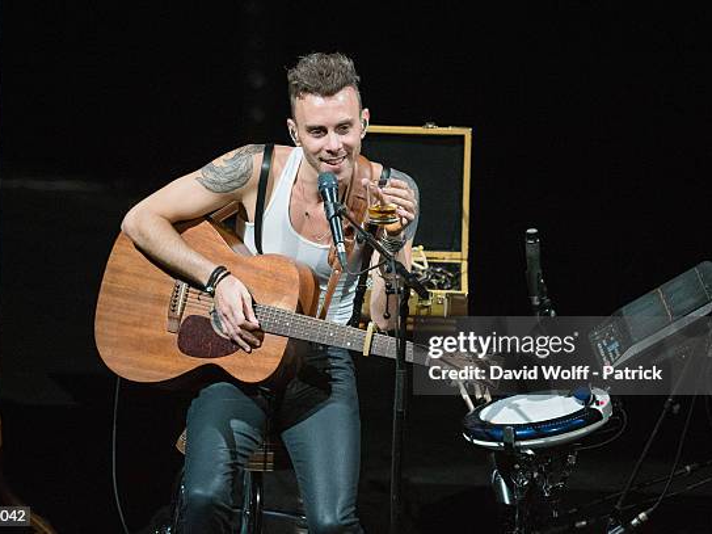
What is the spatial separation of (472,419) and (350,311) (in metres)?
0.63

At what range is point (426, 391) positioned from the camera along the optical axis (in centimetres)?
1244

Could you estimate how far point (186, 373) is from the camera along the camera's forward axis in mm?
8098

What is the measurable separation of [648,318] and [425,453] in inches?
121

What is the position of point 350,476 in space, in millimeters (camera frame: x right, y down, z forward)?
(-16, 640, 7734)

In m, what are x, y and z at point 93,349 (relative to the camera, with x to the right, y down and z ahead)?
(-1.35, 0.43, 13.09)

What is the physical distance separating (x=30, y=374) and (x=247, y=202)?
13.9 ft

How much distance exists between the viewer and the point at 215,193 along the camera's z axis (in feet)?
27.2

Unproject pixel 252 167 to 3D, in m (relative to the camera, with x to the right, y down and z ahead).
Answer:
(-0.34, -0.33, 8.33)

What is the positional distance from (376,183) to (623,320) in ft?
3.51

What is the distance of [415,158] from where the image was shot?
11267 mm

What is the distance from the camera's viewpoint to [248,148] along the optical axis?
841 cm

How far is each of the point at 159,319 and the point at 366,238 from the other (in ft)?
5.65

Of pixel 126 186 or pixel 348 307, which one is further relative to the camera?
pixel 126 186

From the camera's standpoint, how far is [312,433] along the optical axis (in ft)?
25.7

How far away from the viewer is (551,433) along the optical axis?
779 cm

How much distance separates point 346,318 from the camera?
8.51 metres

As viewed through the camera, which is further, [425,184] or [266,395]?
[425,184]

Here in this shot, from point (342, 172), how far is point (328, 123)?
0.21 m

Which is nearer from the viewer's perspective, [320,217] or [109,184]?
[320,217]

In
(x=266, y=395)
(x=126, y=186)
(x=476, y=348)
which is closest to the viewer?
(x=266, y=395)

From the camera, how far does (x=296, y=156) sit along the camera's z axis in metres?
8.43

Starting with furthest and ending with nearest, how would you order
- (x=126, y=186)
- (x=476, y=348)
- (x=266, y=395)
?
(x=126, y=186), (x=476, y=348), (x=266, y=395)
